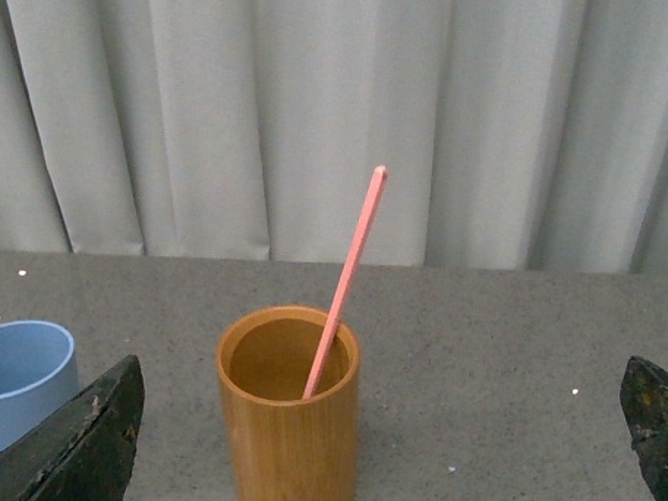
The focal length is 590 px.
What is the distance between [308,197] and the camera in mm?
619

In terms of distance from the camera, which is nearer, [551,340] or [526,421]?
[526,421]

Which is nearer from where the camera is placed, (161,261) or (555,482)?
(555,482)

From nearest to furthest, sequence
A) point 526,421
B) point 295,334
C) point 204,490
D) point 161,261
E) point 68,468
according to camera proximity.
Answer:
point 68,468, point 295,334, point 204,490, point 526,421, point 161,261

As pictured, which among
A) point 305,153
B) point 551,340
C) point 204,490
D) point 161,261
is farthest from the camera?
point 161,261

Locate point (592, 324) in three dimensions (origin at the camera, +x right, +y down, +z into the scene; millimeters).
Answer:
(244, 70, 556)

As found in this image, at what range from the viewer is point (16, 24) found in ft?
1.637

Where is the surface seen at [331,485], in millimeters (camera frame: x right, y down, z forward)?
(-1, 138, 345)

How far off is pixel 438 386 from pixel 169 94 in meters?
0.352

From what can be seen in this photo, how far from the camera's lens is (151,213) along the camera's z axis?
63.5cm

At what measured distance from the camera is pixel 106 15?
53.6cm

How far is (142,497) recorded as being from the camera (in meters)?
0.393

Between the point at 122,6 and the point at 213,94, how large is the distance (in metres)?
0.118

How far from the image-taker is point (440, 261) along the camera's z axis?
67.1 cm

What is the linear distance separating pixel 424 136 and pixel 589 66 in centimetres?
17.9

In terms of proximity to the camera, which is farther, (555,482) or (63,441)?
(555,482)

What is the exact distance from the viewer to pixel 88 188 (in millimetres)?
596

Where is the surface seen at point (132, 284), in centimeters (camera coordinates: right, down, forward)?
(-20.8, 3.5, 59.9)

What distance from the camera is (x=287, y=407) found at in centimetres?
29.9

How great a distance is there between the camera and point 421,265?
2.130 ft

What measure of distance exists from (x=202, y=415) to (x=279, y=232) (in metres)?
0.244

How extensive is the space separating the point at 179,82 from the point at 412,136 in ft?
0.740

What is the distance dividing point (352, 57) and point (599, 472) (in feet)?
1.280
